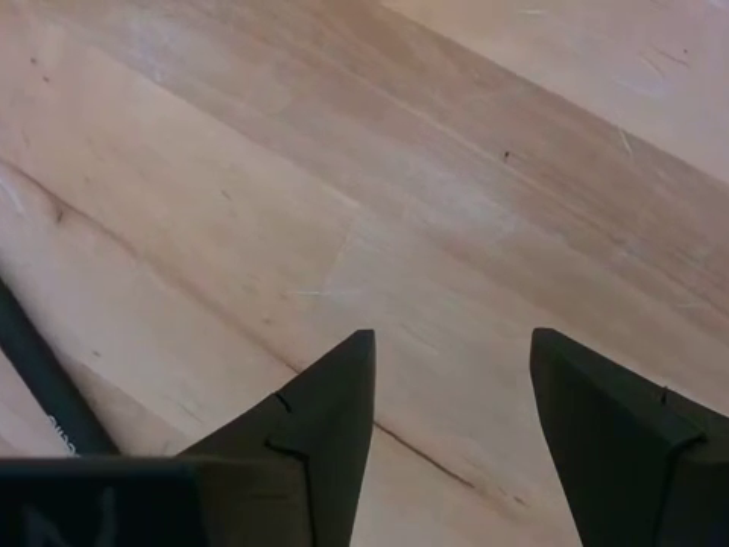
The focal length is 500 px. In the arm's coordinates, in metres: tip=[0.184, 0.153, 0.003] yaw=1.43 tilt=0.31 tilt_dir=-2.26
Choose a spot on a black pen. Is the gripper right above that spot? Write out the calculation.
Black pen: at (26, 348)
Where the gripper would land: (476, 336)
Error right in the image: about -0.136 m
Error up in the image: about -0.013 m
Image right, in the arm's axes = (cos(yaw), sin(yaw)) = (cos(1.43), sin(1.43)) = (0.140, 0.990)
Image up, in the arm's axes = (-sin(yaw), cos(yaw)) = (-0.990, 0.140)
Move = error right * image right + error up * image up = -0.136 * (0.140, 0.990) + (-0.013) * (-0.990, 0.140) = (-0.006, -0.136) m
Goal = tip + move = (0.184, 0.153) + (-0.006, -0.136) = (0.178, 0.017) m
Length of the move = sqrt((-0.006)^2 + (-0.136)^2) = 0.136 m
Lined up (within 0.02 m)? 0.136 >= 0.02, so no
